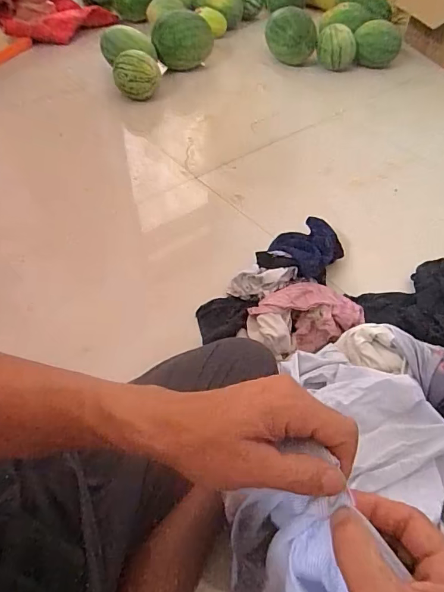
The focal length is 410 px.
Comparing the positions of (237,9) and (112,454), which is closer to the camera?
(112,454)

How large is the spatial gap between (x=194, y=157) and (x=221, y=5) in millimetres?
979

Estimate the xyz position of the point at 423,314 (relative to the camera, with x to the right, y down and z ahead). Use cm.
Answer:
(38.8, 3.4, 74.8)

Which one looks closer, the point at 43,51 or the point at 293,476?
the point at 293,476

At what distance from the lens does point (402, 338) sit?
0.635 metres

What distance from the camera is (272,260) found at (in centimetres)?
78.7

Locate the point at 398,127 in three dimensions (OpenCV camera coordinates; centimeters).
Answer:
(57.2, -54.5, 122.9)

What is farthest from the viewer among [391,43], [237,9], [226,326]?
[237,9]

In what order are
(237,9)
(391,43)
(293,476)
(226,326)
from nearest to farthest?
(293,476), (226,326), (391,43), (237,9)

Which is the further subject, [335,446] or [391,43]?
[391,43]

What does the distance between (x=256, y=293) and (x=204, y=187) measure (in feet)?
1.251

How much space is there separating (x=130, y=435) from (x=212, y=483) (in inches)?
2.40

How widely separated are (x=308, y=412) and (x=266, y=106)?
125.4 centimetres

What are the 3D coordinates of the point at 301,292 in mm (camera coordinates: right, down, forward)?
(150, -9, 741)

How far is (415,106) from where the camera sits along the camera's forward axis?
4.230 feet

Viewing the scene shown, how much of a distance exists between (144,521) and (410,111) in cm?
138.2

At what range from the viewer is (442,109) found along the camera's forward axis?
1267 mm

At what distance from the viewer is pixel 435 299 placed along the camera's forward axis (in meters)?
0.768

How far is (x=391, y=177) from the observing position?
3.555ft

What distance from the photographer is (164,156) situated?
115.8cm

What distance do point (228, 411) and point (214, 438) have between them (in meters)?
0.018

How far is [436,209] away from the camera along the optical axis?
994 mm

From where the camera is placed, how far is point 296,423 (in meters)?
0.251
